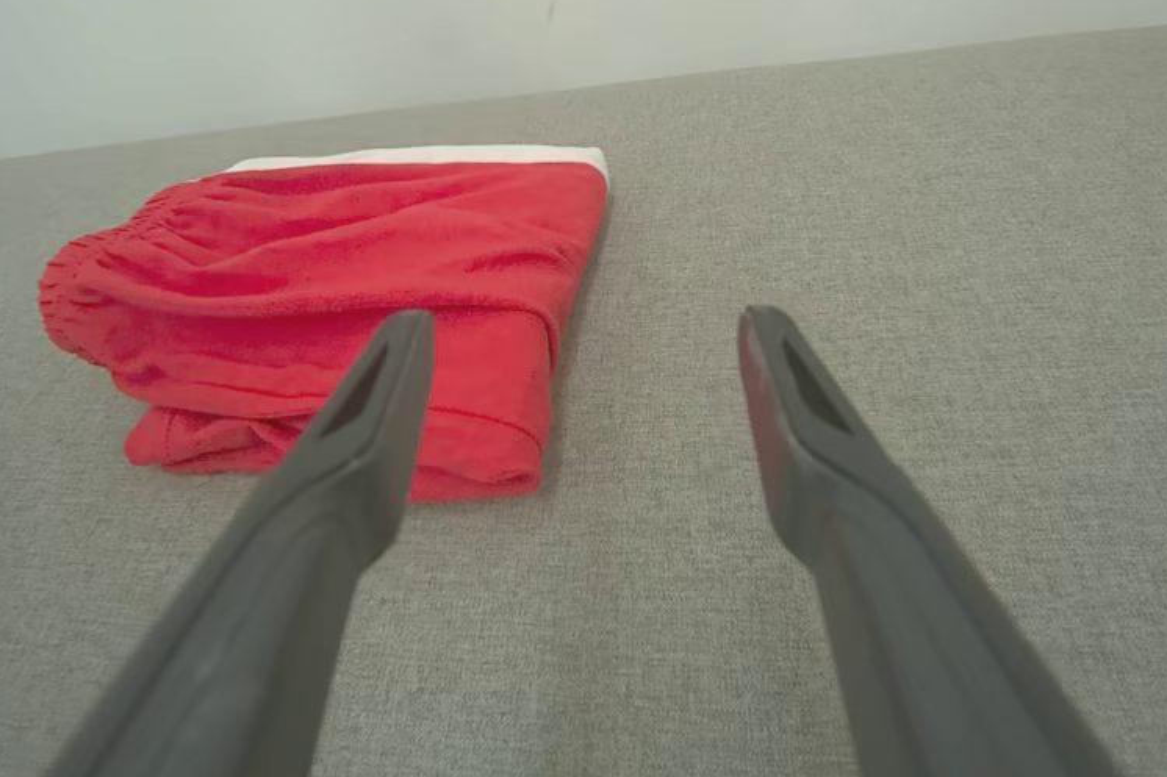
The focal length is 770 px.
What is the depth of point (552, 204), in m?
0.278
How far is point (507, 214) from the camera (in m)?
0.267
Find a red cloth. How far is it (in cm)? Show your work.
Position in the image: (226, 297)
Edge pixels: (46, 322), (563, 322)
Apparent span = 563 - 46 = 517 px
Physical span ≈ 17.0 cm
Depth = focal length × physical span / apparent span = 770 × 17.0 / 517 = 25.3 cm
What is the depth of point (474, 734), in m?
0.184
